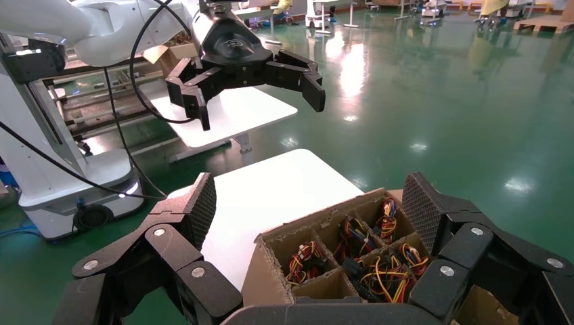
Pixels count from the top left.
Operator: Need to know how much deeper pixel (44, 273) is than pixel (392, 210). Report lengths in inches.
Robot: 45.1 inches.
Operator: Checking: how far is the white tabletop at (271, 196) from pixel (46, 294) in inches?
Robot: 56.8 inches.
